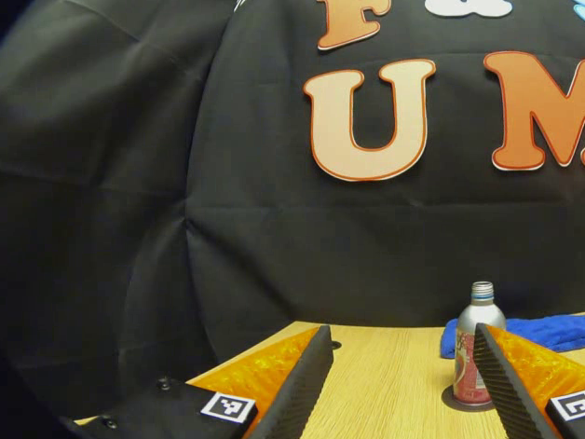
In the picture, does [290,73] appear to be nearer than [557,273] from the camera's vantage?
No

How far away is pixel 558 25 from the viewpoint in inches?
11.86

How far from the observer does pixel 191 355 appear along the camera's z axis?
600mm

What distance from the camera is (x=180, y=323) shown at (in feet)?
1.988

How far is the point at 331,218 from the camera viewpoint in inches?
22.20

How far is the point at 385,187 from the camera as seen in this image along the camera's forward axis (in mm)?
508

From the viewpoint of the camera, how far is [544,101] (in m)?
0.347

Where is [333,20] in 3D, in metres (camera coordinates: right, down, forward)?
(0.055, -0.556, 0.591)

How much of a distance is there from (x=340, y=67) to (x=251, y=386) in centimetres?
65.3

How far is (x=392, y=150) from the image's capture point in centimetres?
49.8

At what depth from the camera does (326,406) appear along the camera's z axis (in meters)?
0.298

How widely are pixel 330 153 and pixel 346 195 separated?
3.90 inches

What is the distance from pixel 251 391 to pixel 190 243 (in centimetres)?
62.9

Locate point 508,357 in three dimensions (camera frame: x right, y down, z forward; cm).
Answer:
(8.2, 6.8, 8.7)

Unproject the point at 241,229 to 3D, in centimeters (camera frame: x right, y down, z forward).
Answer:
(-11.2, 2.5, 64.4)

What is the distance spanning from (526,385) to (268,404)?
3.51 inches

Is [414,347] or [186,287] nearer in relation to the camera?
[414,347]

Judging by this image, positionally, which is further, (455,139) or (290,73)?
(290,73)

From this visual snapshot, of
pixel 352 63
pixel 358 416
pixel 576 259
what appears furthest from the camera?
pixel 352 63

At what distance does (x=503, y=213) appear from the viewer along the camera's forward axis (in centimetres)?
41.3

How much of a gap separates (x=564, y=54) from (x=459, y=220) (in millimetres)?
462

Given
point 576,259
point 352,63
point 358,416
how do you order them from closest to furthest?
1. point 358,416
2. point 576,259
3. point 352,63

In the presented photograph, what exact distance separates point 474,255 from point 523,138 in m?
0.259
